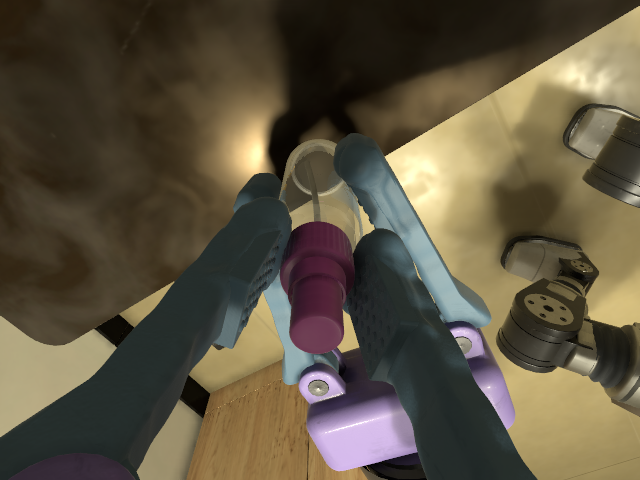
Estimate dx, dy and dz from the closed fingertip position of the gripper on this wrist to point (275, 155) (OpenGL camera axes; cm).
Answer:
(-2.0, 4.4, -6.0)

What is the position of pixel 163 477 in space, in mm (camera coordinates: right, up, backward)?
(-410, -622, -1101)

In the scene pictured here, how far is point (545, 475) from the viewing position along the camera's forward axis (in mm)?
1613

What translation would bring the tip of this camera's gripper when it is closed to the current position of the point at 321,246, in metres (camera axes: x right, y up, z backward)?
(0.001, 0.002, 0.019)

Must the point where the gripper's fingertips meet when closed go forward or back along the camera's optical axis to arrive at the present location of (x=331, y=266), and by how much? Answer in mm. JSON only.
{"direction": "back", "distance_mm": 21}

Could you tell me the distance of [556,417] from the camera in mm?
1440

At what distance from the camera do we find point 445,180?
1003 mm

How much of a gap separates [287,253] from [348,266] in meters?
0.018

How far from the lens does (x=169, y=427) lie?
3.921ft

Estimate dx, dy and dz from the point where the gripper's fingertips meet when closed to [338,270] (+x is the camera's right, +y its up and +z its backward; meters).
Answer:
(0.006, -0.004, 0.020)

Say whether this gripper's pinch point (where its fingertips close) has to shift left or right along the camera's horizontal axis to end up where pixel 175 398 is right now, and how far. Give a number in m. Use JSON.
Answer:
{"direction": "left", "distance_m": 0.027}

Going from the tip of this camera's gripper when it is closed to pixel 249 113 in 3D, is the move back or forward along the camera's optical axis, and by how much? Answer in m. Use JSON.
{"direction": "forward", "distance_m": 0.051}

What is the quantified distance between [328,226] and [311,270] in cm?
2.1

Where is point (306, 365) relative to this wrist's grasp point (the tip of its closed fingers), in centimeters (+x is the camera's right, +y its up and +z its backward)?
(-0.5, -5.1, -5.0)

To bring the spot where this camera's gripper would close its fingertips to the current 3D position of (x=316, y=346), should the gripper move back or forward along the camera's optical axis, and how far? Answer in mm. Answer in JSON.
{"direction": "back", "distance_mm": 32}

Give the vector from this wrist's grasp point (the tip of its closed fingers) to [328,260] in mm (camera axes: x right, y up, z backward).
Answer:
(3, -1, 19)

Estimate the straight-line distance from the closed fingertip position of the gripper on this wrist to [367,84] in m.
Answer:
0.086

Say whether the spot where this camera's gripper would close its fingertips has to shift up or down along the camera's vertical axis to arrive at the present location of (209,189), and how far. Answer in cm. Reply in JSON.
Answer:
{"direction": "up", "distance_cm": 2.9}

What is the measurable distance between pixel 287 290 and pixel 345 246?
0.021m

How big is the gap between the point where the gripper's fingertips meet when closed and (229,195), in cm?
8.7
